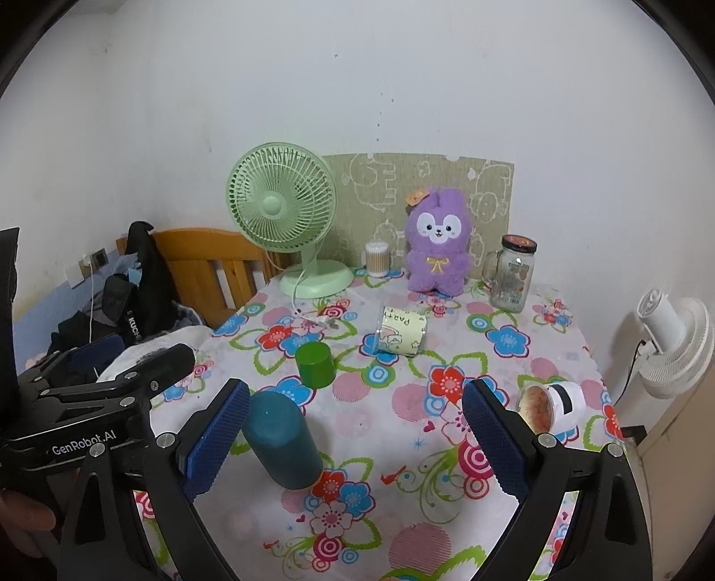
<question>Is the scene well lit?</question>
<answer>Yes, the scene is fairly evenly lit, though the corners of the image are dark.</answer>
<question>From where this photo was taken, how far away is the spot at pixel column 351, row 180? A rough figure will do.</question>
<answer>approximately 59cm</answer>
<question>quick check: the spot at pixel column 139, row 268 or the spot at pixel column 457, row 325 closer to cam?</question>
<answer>the spot at pixel column 457, row 325</answer>
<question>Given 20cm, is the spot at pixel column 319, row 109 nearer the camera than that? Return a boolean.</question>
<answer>false</answer>
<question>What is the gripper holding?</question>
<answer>The gripper doesn't appear to be holding anything; its jaws are wide open.</answer>
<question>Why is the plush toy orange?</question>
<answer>The plush toy is actually purple, with a white face and a yellow bow.</answer>
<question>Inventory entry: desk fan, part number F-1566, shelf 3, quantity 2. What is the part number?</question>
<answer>F-1566</answer>
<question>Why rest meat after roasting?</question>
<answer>Resting lets the juices settle back into the meat so less runs out when it is cut.</answer>
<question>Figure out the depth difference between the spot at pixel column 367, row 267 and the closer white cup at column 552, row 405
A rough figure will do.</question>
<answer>approximately 42cm</answer>
